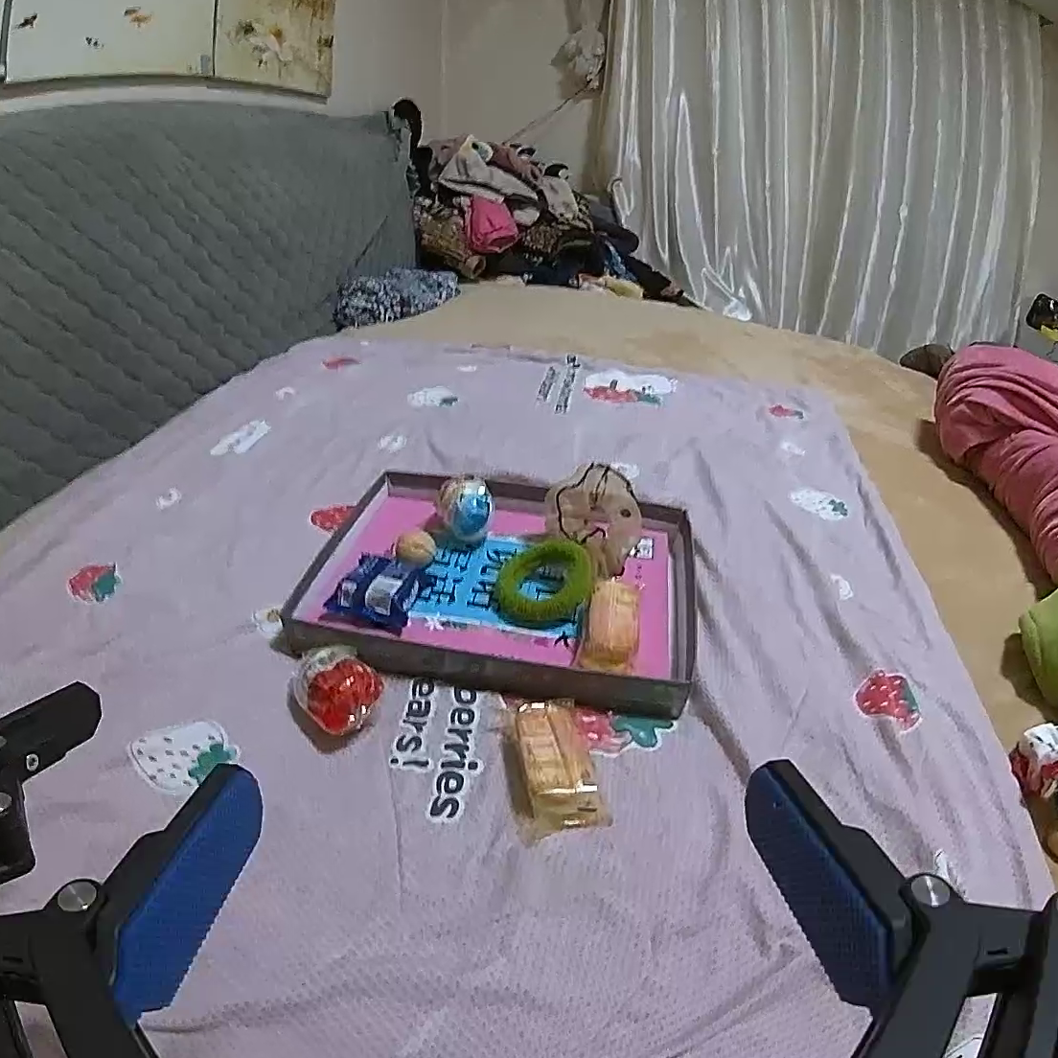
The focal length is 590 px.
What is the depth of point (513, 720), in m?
0.392
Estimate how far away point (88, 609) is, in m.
0.438
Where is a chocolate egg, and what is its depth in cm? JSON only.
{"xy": [335, 688], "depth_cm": 35.7}
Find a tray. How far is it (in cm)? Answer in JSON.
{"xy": [502, 670], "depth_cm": 40.2}
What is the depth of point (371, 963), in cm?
24.6
